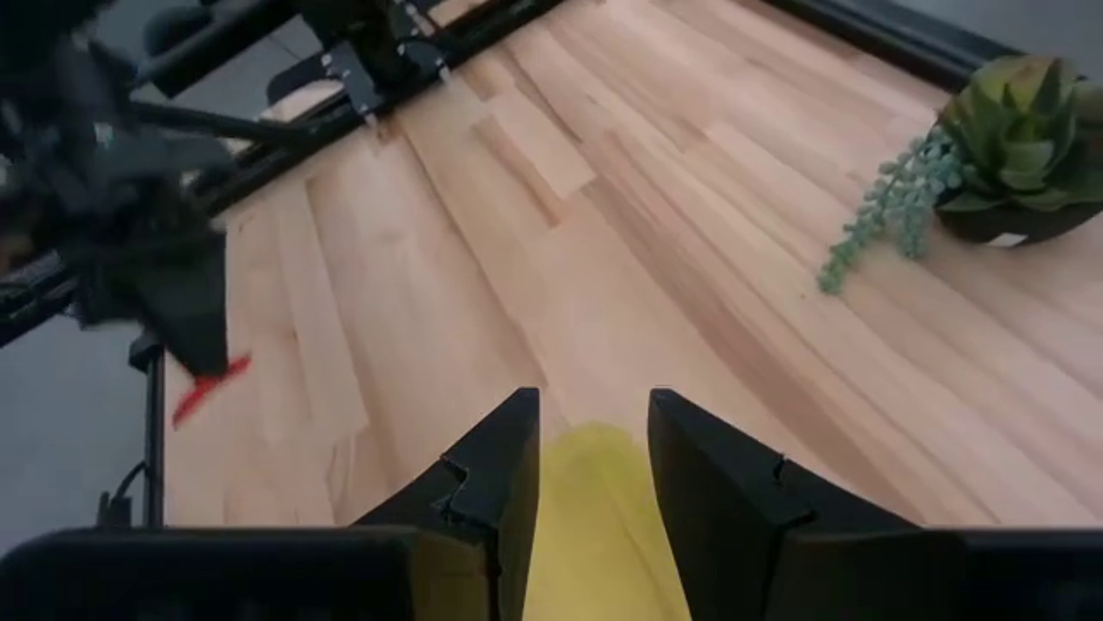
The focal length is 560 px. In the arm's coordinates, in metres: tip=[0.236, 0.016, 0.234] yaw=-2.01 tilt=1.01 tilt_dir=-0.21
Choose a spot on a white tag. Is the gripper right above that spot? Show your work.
White tag: at (1009, 240)
Where the gripper would land: (725, 600)
Error right in the image ≈ 0.203 m
Error up in the image ≈ 0.184 m
Image right, in the arm's axes = (cos(yaw), sin(yaw)) = (cos(-2.01), sin(-2.01)) = (-0.425, -0.905)
Image up, in the arm's axes = (-sin(yaw), cos(yaw)) = (0.905, -0.425)
Move = error right · image right + error up · image up = 0.203 · (-0.425, -0.905) + 0.184 · (0.905, -0.425) = (0.080, -0.262) m
Goal = tip + move = (0.236, 0.016) + (0.080, -0.262) = (0.316, -0.246) m
Distance to move = √(0.080² + (-0.262)²) = 0.274 m
Lined up (within 0.02 m)? 0.274 ≥ 0.02, so no
